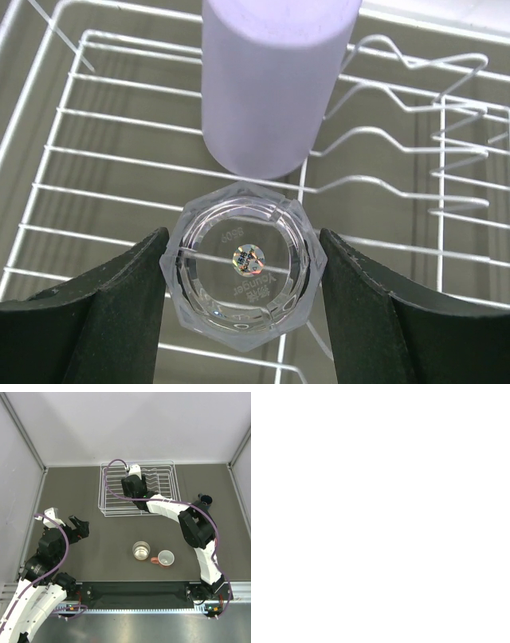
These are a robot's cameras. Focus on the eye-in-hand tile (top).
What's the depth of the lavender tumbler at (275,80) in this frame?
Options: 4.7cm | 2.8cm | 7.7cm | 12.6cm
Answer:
12.6cm
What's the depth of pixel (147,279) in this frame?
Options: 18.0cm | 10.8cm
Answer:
10.8cm
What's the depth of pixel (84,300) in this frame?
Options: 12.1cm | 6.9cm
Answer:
6.9cm
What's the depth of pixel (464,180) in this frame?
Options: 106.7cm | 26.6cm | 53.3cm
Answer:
26.6cm
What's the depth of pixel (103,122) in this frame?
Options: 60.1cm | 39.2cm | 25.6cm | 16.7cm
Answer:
25.6cm
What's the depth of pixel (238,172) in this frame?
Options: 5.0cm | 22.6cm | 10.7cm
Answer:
22.6cm
